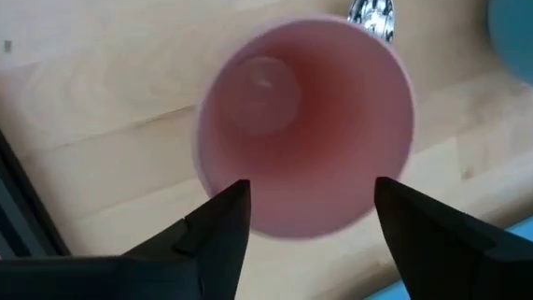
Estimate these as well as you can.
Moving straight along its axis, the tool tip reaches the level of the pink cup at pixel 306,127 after 8 cm.
